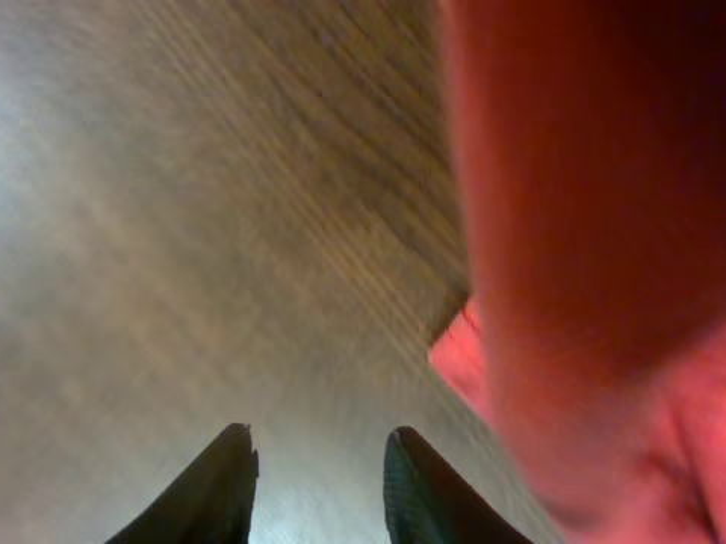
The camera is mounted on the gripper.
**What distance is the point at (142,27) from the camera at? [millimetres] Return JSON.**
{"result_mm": 122}

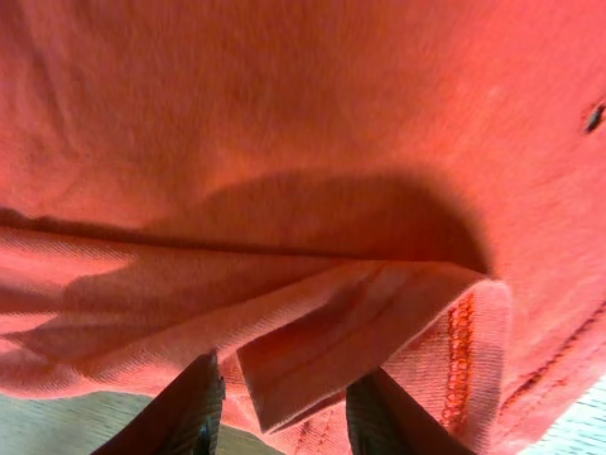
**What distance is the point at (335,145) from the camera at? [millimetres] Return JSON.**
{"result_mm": 102}

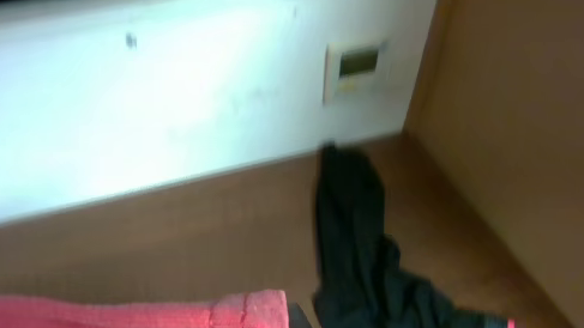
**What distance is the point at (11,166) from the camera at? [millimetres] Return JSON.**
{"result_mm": 687}

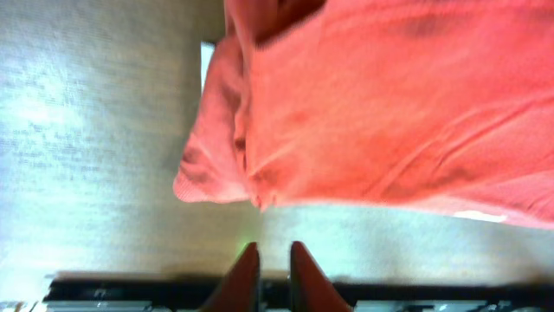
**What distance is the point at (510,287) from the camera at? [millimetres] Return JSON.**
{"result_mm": 414}

